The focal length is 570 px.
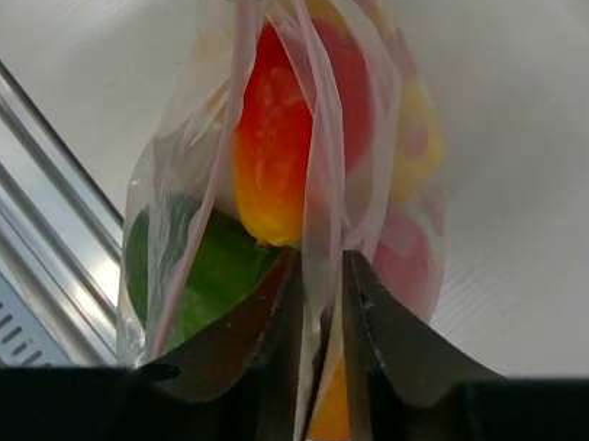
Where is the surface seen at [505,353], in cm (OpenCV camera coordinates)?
(15.2, 9.5, 40.4)

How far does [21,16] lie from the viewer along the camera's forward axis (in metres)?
0.407

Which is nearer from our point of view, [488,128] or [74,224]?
[488,128]

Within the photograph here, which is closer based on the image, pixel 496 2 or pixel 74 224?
pixel 496 2

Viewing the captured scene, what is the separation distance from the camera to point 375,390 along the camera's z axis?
79mm

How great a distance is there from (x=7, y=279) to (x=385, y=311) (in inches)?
15.37

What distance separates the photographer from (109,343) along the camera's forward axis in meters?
0.422

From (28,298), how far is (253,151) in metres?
0.308

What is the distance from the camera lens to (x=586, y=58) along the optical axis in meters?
0.379

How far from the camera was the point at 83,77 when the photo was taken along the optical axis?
407 mm

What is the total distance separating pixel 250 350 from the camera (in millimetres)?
86

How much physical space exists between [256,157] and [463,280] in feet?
0.861

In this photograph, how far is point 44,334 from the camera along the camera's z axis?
0.425 meters

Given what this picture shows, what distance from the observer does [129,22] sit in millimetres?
401

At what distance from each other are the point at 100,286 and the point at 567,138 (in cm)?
34.9

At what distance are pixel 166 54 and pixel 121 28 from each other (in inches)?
1.46

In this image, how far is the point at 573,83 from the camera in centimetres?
38.2

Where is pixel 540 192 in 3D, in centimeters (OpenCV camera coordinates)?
(17.4, -2.0, 39.1)

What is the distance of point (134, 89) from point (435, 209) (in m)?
0.229

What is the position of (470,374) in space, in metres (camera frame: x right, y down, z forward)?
(0.024, 0.021, 0.078)
